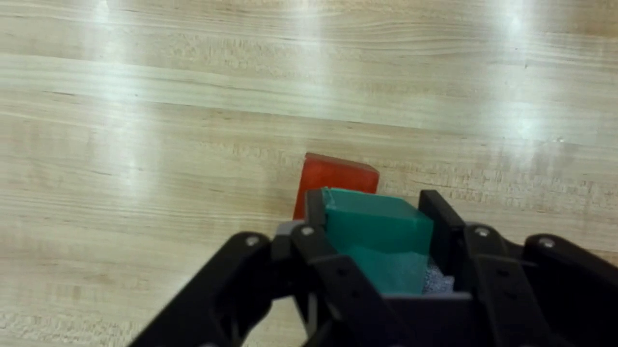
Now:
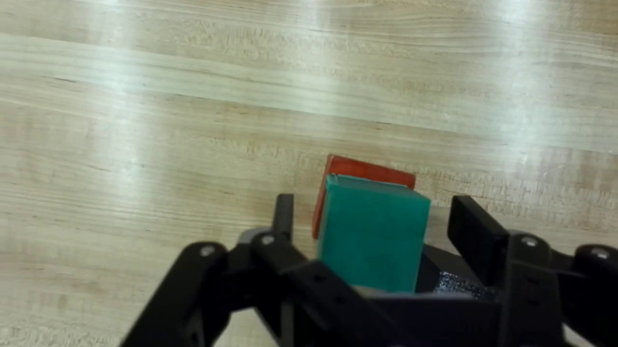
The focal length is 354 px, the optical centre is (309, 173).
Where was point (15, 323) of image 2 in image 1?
[36, 312]
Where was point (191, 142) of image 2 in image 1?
[182, 146]
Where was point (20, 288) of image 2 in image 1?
[38, 282]
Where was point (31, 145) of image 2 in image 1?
[38, 154]
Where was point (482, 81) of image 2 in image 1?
[444, 81]
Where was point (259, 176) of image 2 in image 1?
[245, 175]
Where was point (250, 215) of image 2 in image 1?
[238, 210]
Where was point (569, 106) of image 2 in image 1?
[524, 100]
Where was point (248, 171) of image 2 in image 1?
[235, 170]
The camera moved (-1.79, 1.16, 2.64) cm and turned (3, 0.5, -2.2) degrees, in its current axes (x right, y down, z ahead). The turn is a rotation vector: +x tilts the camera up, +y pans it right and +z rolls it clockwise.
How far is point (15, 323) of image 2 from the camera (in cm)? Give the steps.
Match in image 1: (36, 312)
Lens distortion: small
With the camera's turn undone = (36, 312) rotated by (-3, -0.5, 2.2) degrees = (19, 324)
Disparity in x = 19 − 15 = 4 px, too small to triangulate
Depth ≈ 27.1 cm
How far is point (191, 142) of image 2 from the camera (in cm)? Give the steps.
Match in image 1: (182, 146)
Lens distortion: small
With the camera's turn undone = (182, 146) rotated by (-3, -0.5, 2.2) degrees = (180, 160)
Disparity in y = 160 − 142 = 18 px
Pixels from centre = 160 − 173 = -13 px
Depth = (focal length × move down − pixels from centre × move ahead) / disparity = (354 × 1.16 − (-13) × 2.64) / 18 = (410.64 − (-34.32)) / 18 = 444.96 / 18 = 24.7 cm
